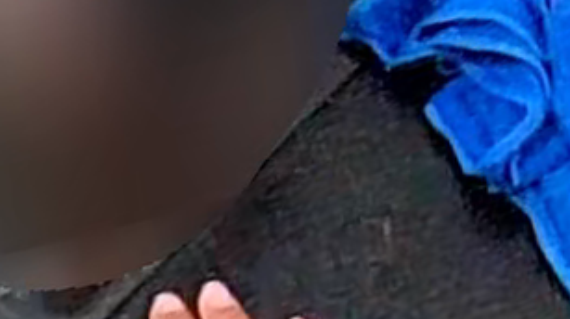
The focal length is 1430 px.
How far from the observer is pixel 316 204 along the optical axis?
1.911ft

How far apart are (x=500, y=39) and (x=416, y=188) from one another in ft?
0.223

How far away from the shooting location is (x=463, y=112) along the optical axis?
0.572 meters

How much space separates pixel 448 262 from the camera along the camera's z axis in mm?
549

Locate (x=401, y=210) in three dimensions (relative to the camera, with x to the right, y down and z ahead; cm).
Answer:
(4.6, 2.0, 56.7)

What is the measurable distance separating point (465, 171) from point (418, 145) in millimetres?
29

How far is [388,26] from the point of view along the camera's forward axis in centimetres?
60.7

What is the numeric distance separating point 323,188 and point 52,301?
11.7 cm

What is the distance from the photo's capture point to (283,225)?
58.3 cm

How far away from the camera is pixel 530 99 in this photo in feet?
1.831

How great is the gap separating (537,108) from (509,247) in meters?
0.057

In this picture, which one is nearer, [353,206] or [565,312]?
[565,312]

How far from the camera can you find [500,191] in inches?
21.46

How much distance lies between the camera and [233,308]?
1.736ft

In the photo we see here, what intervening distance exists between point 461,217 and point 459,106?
0.049 metres

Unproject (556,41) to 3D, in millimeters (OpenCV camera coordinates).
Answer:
(107, -47, 560)

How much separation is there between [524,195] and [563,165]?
2.0cm

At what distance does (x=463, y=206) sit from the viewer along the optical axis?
558 millimetres

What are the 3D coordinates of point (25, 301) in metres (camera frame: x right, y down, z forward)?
(-0.099, 0.054, 0.556)
